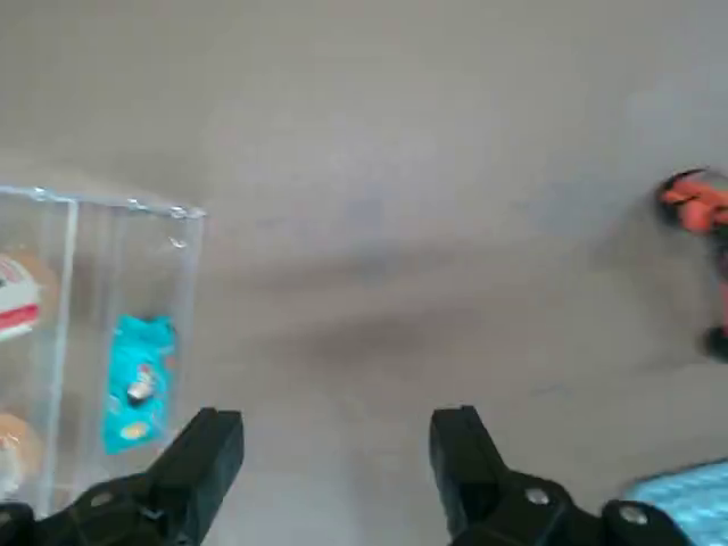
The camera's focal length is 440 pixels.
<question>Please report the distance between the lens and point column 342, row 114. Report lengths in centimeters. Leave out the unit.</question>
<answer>41.2</answer>
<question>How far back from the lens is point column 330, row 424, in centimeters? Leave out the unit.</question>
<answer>45.5</answer>
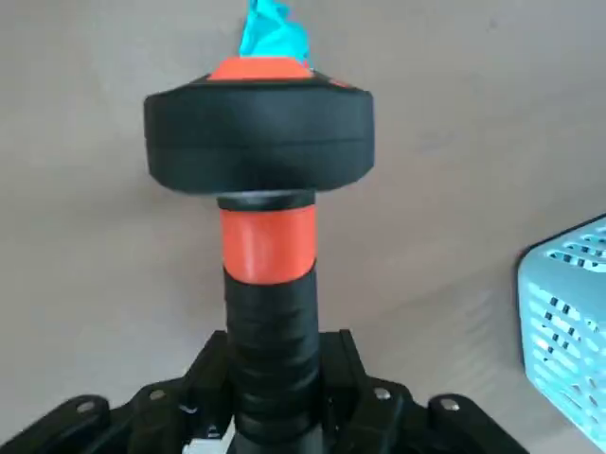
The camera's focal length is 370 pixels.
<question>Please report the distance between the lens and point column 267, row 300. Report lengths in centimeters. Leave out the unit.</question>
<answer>9.7</answer>
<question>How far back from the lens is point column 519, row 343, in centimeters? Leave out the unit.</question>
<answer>38.6</answer>
